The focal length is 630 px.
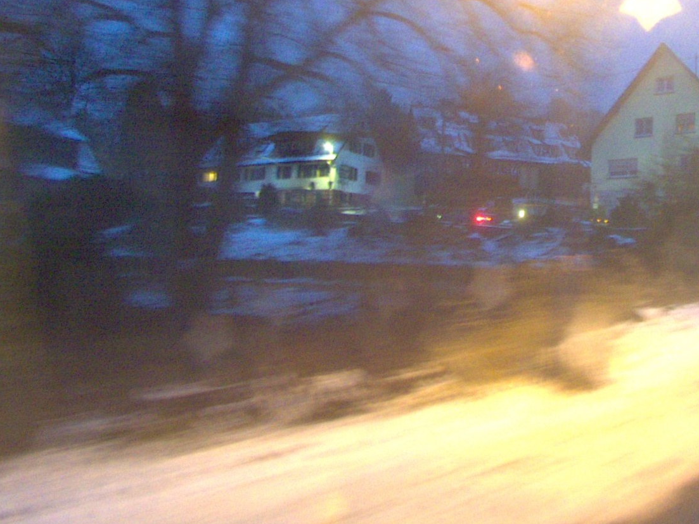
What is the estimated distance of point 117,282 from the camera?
15.4 meters

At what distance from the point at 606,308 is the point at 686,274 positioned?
3272mm

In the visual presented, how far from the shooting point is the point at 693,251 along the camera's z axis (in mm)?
11115

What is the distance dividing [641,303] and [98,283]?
39.0 feet

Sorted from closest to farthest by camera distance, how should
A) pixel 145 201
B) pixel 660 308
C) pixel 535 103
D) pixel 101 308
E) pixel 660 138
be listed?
pixel 660 308 → pixel 535 103 → pixel 101 308 → pixel 145 201 → pixel 660 138

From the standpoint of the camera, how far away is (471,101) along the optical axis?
1156 centimetres

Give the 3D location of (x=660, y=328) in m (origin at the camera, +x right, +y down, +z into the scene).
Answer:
(3.96, 0.82, 7.68)

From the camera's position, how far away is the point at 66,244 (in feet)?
52.0

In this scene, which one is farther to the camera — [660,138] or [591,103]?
[660,138]

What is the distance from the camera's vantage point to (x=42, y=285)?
15225mm

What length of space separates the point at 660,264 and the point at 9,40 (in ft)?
35.0

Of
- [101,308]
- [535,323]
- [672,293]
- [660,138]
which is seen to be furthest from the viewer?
[660,138]

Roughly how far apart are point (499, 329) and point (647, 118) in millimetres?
40814

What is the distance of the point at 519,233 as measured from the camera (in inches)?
847

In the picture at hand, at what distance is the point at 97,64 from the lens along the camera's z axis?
23.6 feet

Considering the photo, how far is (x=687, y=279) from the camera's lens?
34.7 ft

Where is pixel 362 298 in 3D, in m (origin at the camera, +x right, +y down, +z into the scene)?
(0.15, 0.37, 6.81)

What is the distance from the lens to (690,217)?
1226cm

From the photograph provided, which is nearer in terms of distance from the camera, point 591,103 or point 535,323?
point 535,323

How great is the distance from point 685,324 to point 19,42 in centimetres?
801

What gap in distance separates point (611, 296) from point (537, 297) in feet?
7.71

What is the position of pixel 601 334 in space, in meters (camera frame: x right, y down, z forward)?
(3.13, 0.88, 7.57)

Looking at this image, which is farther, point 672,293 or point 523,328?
point 672,293
